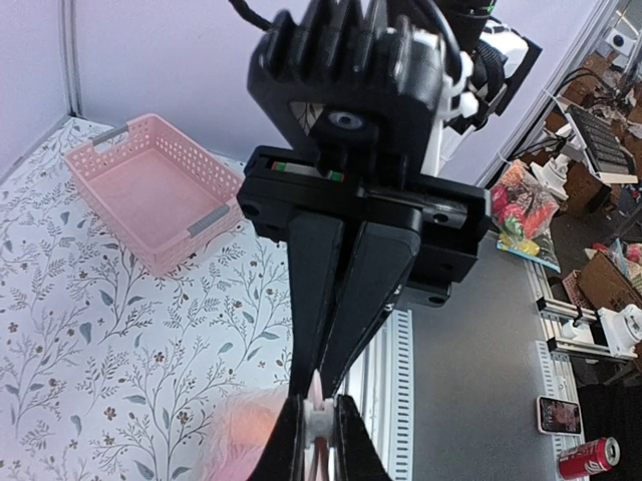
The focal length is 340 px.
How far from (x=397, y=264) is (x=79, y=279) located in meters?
0.510

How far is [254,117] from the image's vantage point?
69.9 centimetres

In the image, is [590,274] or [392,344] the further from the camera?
[590,274]

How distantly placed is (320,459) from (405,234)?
0.247ft

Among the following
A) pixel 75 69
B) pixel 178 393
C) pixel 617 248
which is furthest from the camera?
pixel 617 248

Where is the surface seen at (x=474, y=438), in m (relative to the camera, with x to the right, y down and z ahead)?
(0.256, 0.330, 0.450)

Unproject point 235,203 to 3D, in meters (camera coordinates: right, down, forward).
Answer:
(-0.127, -0.049, 0.515)

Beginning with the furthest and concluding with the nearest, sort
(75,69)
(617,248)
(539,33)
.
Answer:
(617,248), (75,69), (539,33)

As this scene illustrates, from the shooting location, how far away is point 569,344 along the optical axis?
2.041 feet

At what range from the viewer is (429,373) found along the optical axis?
0.512 meters

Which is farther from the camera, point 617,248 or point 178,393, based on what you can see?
point 617,248

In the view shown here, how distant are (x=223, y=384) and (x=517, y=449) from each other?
1.666 feet

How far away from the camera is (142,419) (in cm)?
34.8

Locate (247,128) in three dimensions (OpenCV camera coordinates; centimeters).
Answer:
(-15.6, -23.6, 71.9)

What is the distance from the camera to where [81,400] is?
332mm

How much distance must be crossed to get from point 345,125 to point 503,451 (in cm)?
62.1

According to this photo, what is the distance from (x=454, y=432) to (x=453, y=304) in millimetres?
252

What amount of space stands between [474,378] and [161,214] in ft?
2.042

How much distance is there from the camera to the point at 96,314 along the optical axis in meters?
0.412

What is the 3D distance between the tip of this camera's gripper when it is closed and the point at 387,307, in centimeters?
4.1

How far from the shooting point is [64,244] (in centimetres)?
45.9

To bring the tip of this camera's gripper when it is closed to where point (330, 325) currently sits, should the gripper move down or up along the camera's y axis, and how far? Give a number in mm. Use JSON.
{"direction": "up", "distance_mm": 22}

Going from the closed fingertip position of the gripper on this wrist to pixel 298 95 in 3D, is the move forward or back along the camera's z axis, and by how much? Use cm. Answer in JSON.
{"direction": "back", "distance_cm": 3.6}

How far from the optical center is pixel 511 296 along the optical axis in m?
0.693

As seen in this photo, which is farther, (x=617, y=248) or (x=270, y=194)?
(x=617, y=248)

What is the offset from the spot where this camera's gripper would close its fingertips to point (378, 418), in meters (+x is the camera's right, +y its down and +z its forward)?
(0.087, 0.211, 0.347)

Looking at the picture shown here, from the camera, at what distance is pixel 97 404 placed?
338 mm
